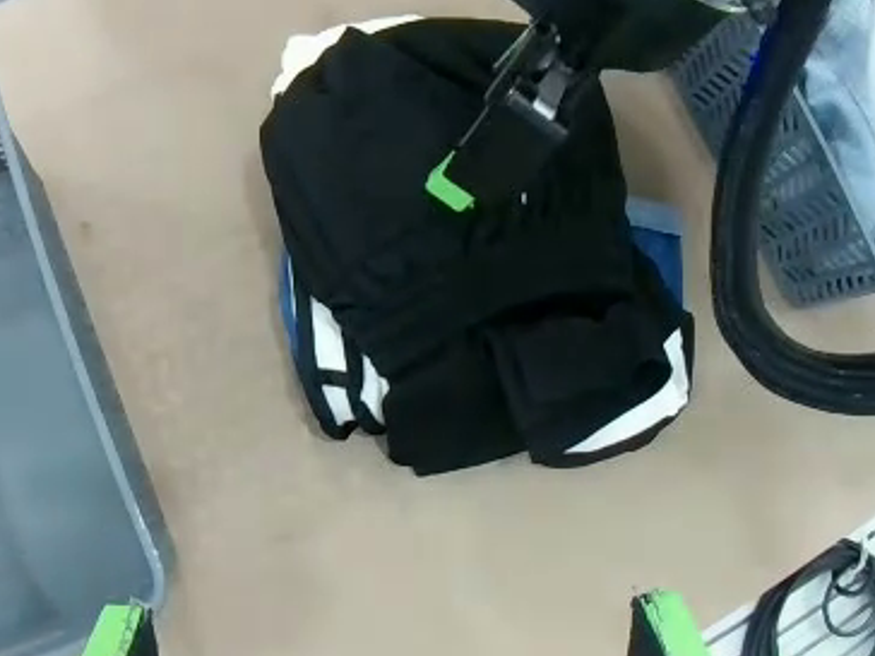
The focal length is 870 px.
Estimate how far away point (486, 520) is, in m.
0.530
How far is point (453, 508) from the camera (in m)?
0.529
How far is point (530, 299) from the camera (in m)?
0.461
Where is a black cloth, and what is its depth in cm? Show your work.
Location: (515, 323)
Endpoints: (391, 28), (553, 463)
Size in pixels = sqrt((553 - 391)**2 + (463 - 28)**2) = 464 px
True size ~ 25.7 cm
Distance = focal length * true size / size in pixels = 870 * 25.7 / 464 = 48.2 cm
